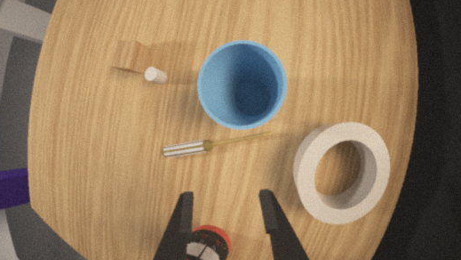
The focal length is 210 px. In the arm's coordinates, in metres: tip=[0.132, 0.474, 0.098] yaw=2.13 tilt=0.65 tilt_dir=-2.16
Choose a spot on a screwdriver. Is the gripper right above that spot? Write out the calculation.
Screwdriver: at (204, 145)
Spot straight below the gripper: (249, 160)
Error right in the image ≈ -0.054 m
Error up in the image ≈ 0.021 m
Image right, in the arm's axes = (cos(yaw), sin(yaw)) = (cos(2.13), sin(2.13)) = (-0.531, 0.848)
Image up, in the arm's axes = (-sin(yaw), cos(yaw)) = (-0.848, -0.531)
Move = error right × image right + error up × image up = -0.054 × (-0.531, 0.848) + 0.021 × (-0.848, -0.531) = (0.011, -0.057) m
New position = tip + move = (0.132, 0.474) + (0.011, -0.057) = (0.143, 0.417) m
Distance to move = √(0.011² + (-0.057)²) = 0.058 m
Lined up (within 0.02 m)? 0.058 ≥ 0.02, so no
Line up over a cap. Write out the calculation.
Cap: at (155, 76)
Spot straight below the gripper: (249, 160)
Error right in the image ≈ -0.118 m
Error up in the image ≈ 0.114 m
Image right, in the arm's axes = (cos(yaw), sin(yaw)) = (cos(2.13), sin(2.13)) = (-0.531, 0.848)
Image up, in the arm's axes = (-sin(yaw), cos(yaw)) = (-0.848, -0.531)
Move = error right × image right + error up × image up = -0.118 × (-0.531, 0.848) + 0.114 × (-0.848, -0.531) = (-0.034, -0.161) m
New position = tip + move = (0.132, 0.474) + (-0.034, -0.161) = (0.098, 0.313) m
Distance to move = √((-0.034)² + (-0.161)²) = 0.165 m
Already lined up (within 0.02 m)? 0.165 ≥ 0.02, so no
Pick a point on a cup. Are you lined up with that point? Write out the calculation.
Cup: at (242, 85)
Spot straight below the gripper: (249, 160)
Error right in the image ≈ -0.007 m
Error up in the image ≈ 0.096 m
Image right, in the arm's axes = (cos(yaw), sin(yaw)) = (cos(2.13), sin(2.13)) = (-0.531, 0.848)
Image up, in the arm's axes = (-sin(yaw), cos(yaw)) = (-0.848, -0.531)
Move = error right × image right + error up × image up = -0.007 × (-0.531, 0.848) + 0.096 × (-0.848, -0.531) = (-0.078, -0.057) m
New position = tip + move = (0.132, 0.474) + (-0.078, -0.057) = (0.054, 0.417) m
Distance to move = √((-0.078)² + (-0.057)²) = 0.097 m
Lined up (within 0.02 m)? 0.097 ≥ 0.02, so no
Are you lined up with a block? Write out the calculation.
Block: at (131, 56)
Spot straight below the gripper: (249, 160)
Error right in the image ≈ -0.153 m
Error up in the image ≈ 0.144 m
Image right, in the arm's axes = (cos(yaw), sin(yaw)) = (cos(2.13), sin(2.13)) = (-0.531, 0.848)
Image up, in the arm's axes = (-sin(yaw), cos(yaw)) = (-0.848, -0.531)
Move = error right × image right + error up × image up = -0.153 × (-0.531, 0.848) + 0.144 × (-0.848, -0.531) = (-0.041, -0.206) m
New position = tip + move = (0.132, 0.474) + (-0.041, -0.206) = (0.091, 0.268) m
Distance to move = √((-0.041)² + (-0.206)²) = 0.210 m
Lined up (within 0.02 m)? 0.210 ≥ 0.02, so no
